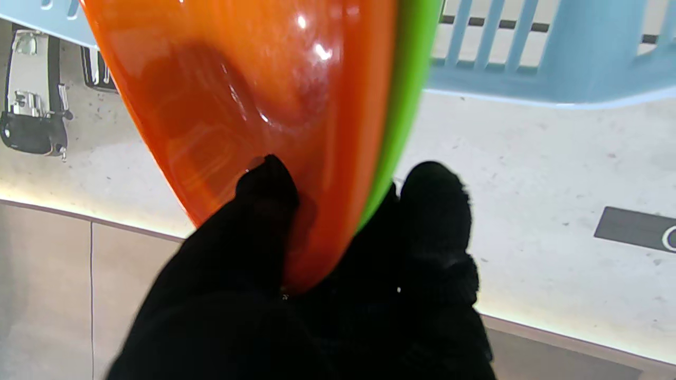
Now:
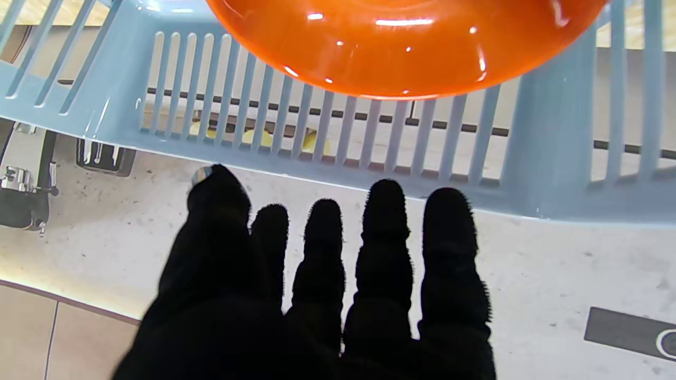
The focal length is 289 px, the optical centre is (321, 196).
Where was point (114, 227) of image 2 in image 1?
[134, 149]
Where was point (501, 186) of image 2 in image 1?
[539, 73]
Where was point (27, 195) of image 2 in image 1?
[41, 120]
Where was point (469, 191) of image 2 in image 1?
[503, 80]
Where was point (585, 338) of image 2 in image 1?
[595, 235]
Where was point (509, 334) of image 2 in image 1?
[521, 234]
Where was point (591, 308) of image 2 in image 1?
[606, 207]
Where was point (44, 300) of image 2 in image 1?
[77, 221]
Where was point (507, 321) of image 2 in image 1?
[521, 222]
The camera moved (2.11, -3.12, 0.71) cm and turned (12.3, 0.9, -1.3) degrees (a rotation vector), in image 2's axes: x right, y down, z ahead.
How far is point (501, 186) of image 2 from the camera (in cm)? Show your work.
Same point in image 1: (539, 73)
Lens distortion: small
With the camera's turn undone = (539, 73) rotated by (-12.3, -0.9, 1.3) degrees = (521, 146)
Disparity in y = 146 - 186 = -40 px
Pixels from centre = 146 - 196 = -50 px
Depth = (focal length × move down - pixels from centre × move ahead) / disparity = (289 × (-3.12) - (-50) × 0.71) / (-40) = (-901.68 - (-35.5)) / (-40) = -866.18 / (-40) = 21.7 cm
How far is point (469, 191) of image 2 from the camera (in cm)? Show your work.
Same point in image 1: (503, 80)
Lens distortion: small
With the camera's turn undone = (503, 80) rotated by (-12.3, -0.9, 1.3) degrees = (488, 152)
Disparity in y = 152 - 191 = -39 px
Pixels from centre = 152 - 196 = -44 px
Depth = (focal length × move down - pixels from centre × move ahead) / disparity = (289 × (-3.12) - (-44) × 0.71) / (-39) = (-901.68 - (-31.24)) / (-39) = -870.44 / (-39) = 22.3 cm
